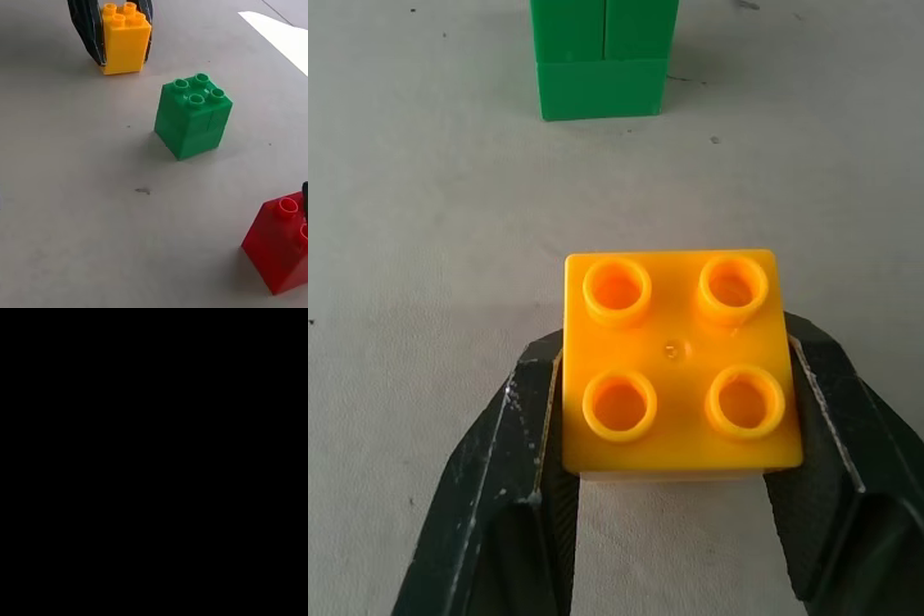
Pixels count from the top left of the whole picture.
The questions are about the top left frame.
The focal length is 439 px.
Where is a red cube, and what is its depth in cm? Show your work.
Position in the image: (281, 241)
Edge pixels: (265, 201), (293, 288)
Size in pixels = √((293 - 265)² + (288 - 201)²) = 91 px
Physical size ≈ 4.2 cm
Distance = focal length × physical size / size in pixels = 439 × 4.2 / 91 = 20.3 cm
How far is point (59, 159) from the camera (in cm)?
25.5
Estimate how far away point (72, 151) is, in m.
0.260
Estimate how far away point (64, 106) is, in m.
0.286
